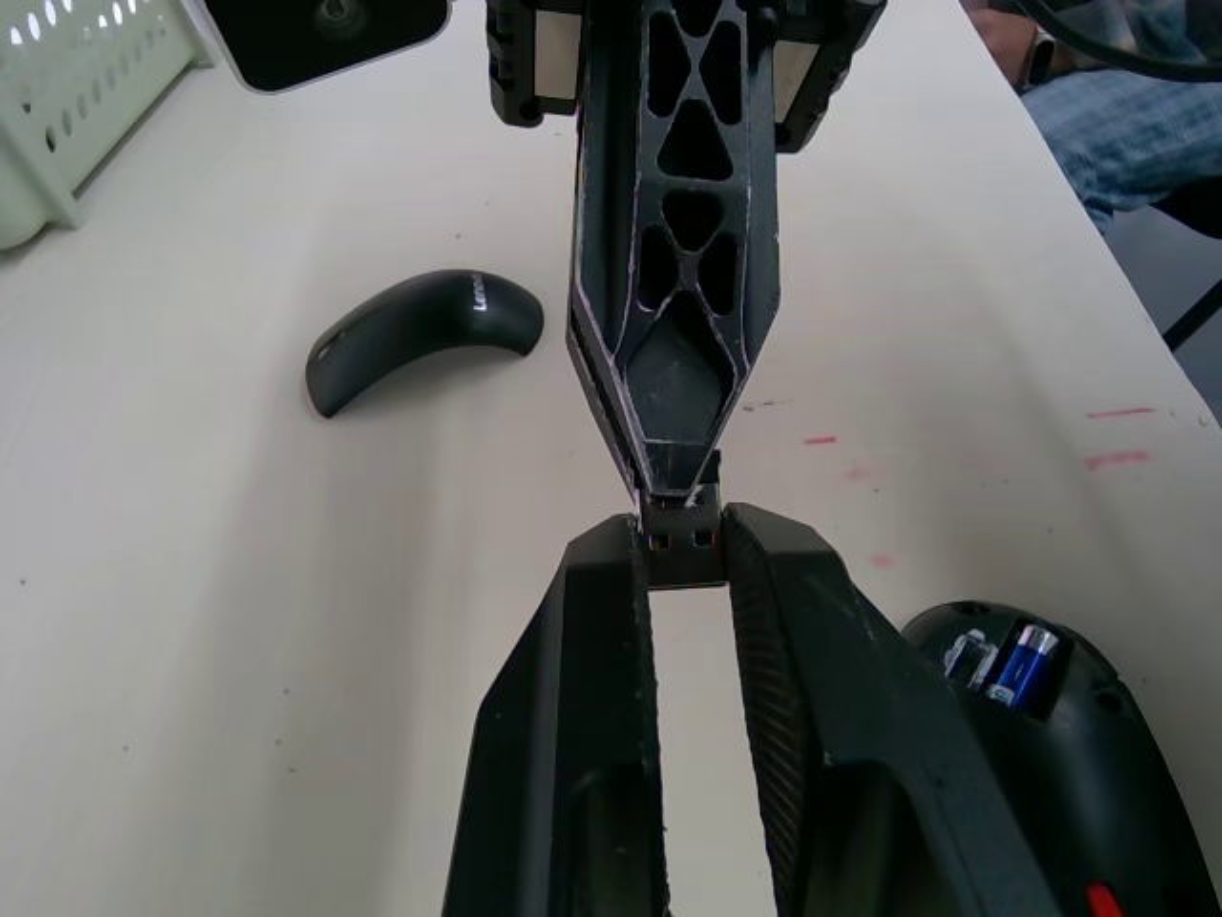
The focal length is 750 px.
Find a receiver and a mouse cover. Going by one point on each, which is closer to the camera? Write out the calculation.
Receiver: pixel (682, 532), depth ≈ 10.1 cm
Mouse cover: pixel (422, 335), depth ≈ 32.9 cm
Compare the depths: 10.1 < 32.9
Closer to the camera: receiver
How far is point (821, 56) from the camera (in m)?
0.129
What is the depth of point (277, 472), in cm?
32.6
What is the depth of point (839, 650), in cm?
6.6
